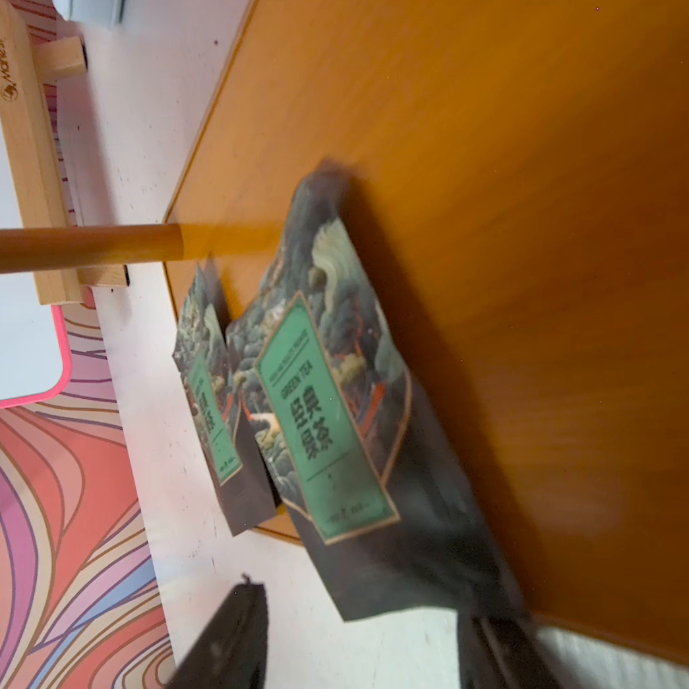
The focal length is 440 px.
What up/down adjustment of the end effector, in its own frame, centers it on the green label seen at 350,506 in inches? Answer: Up by 0.5 inches
How far must the end effector move forward until its tips are level with the green label seen at 350,506 in inches? Answer: 0.6 inches
